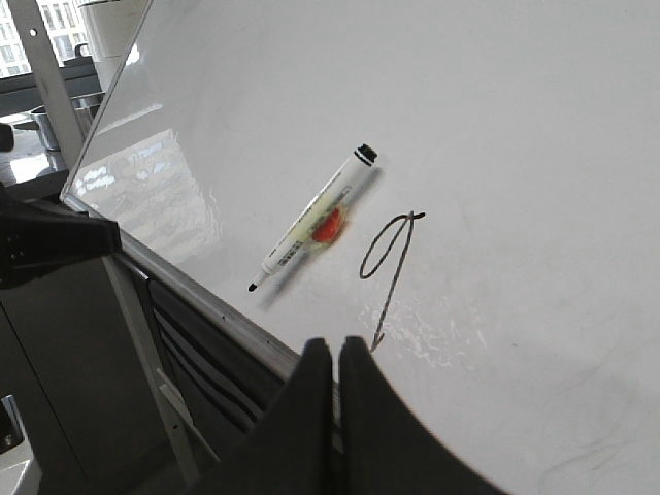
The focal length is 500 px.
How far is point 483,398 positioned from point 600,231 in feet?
0.329

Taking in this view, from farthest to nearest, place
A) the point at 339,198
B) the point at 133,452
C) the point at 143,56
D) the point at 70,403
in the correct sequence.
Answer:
the point at 133,452
the point at 70,403
the point at 143,56
the point at 339,198

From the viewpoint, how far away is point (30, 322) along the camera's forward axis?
1.094 metres

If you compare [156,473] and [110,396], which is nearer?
[110,396]

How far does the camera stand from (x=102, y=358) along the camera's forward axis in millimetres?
1215

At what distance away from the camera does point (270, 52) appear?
49.7cm

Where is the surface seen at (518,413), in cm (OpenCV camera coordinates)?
(8.8, 8.5, 24.4)

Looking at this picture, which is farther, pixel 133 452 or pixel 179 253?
pixel 133 452

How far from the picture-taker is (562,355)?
239mm

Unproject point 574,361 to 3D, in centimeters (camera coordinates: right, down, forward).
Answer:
(11.1, 5.8, 23.5)

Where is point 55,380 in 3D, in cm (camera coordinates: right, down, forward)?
(-63.4, 32.6, 115.8)

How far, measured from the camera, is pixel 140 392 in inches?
51.05

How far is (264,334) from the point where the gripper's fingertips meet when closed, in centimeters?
27.6

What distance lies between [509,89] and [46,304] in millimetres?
1110

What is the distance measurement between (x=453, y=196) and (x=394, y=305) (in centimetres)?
7.6

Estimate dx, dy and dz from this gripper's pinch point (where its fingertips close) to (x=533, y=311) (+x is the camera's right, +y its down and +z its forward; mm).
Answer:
(99, 6, 137)

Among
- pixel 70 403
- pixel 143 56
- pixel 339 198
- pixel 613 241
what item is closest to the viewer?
pixel 613 241

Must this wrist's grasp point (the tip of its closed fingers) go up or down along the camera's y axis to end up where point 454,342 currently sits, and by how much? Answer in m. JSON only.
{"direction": "down", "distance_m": 0.026}

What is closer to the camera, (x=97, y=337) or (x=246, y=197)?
(x=246, y=197)

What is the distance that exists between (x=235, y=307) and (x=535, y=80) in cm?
27.8

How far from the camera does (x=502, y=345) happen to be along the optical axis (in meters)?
0.259

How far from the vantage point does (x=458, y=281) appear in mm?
287

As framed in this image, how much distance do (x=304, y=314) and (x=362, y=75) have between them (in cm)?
18.9

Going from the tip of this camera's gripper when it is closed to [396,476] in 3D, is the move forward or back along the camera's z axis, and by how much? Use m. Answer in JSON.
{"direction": "back", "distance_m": 0.054}

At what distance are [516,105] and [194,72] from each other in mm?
426

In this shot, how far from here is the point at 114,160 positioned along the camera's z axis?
0.694m

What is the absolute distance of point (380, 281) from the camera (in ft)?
1.065
